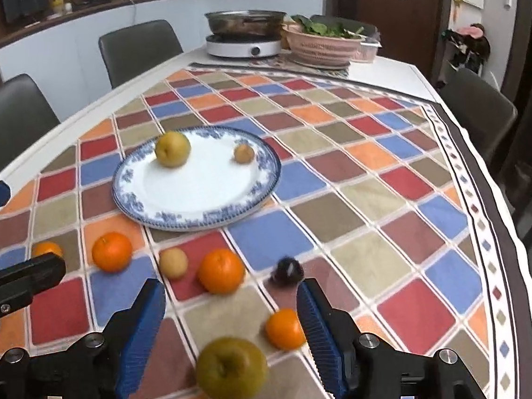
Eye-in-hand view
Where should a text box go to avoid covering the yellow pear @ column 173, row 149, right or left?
Right
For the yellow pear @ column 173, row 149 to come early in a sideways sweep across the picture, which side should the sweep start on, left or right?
Left
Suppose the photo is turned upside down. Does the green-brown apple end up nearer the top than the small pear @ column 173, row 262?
Yes
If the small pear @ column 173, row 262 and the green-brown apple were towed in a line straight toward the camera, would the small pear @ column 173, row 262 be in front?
No
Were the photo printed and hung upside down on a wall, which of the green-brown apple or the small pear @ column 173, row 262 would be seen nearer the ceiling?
The green-brown apple
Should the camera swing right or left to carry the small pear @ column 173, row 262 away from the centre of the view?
Right
